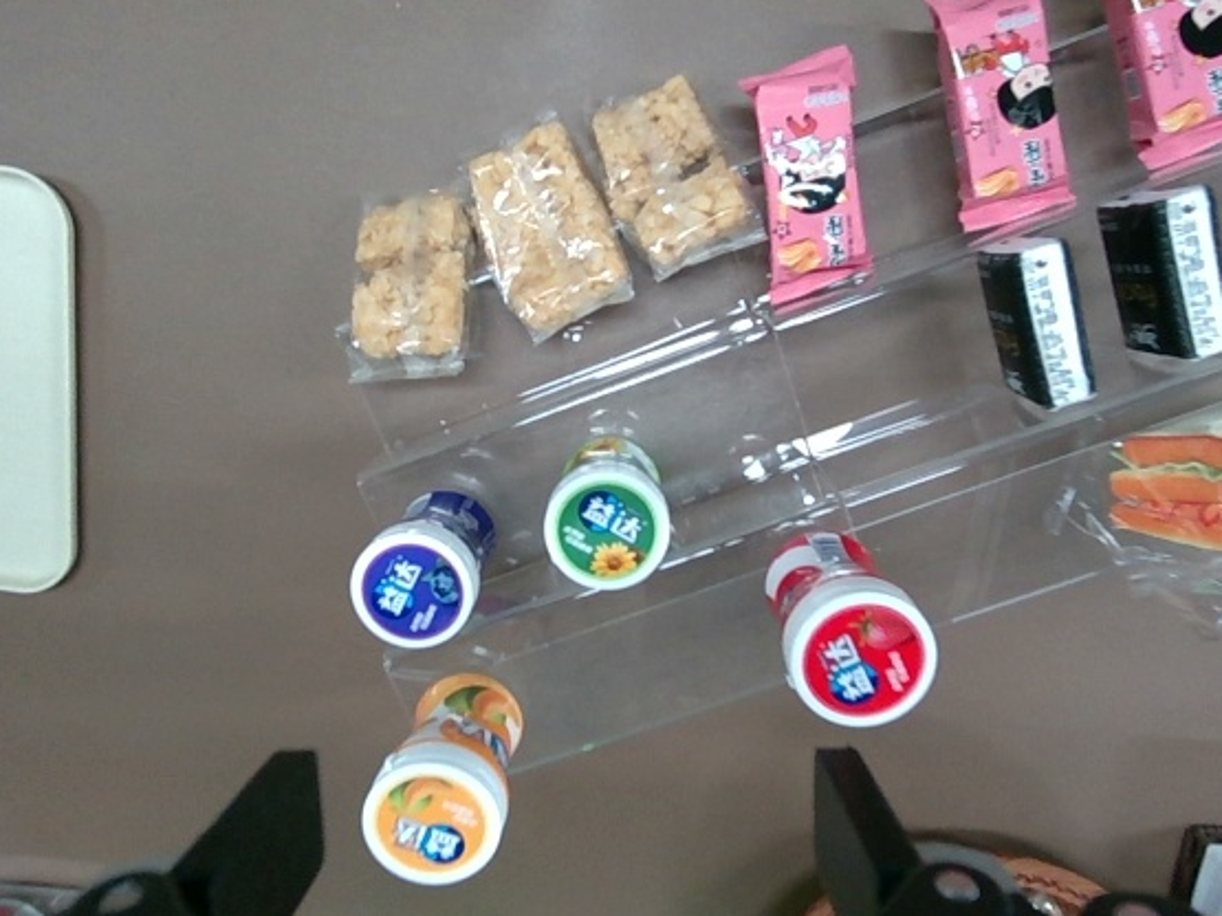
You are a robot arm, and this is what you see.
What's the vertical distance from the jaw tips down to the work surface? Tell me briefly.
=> The tips are 38.5 cm up.
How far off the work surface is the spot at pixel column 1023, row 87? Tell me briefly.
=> Its height is 6.9 cm.
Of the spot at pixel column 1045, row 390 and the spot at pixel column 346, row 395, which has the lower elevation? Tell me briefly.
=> The spot at pixel column 346, row 395 is lower.
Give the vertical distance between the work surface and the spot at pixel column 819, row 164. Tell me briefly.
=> Its height is 6.7 cm.
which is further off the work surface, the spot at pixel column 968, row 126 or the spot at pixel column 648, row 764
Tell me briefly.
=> The spot at pixel column 968, row 126 is higher.
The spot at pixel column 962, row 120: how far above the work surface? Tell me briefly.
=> Its height is 6.5 cm.
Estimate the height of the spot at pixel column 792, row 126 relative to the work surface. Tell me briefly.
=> It's 6.7 cm up.
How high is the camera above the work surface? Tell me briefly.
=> It's 52.6 cm up.
